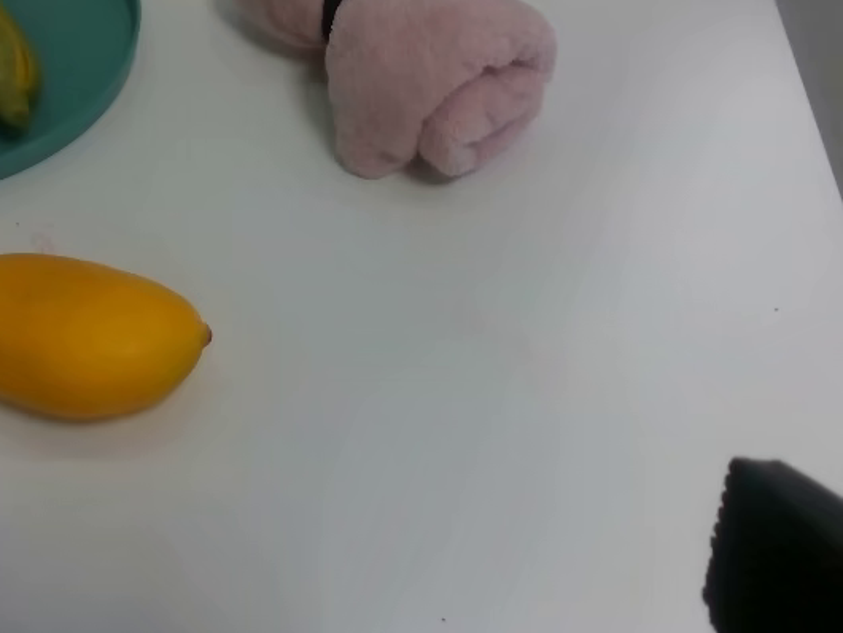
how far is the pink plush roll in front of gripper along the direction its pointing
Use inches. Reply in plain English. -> For the fingertips to be even with the pink plush roll, the arm must advance 12.8 inches.
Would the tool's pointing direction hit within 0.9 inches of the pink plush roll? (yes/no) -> no
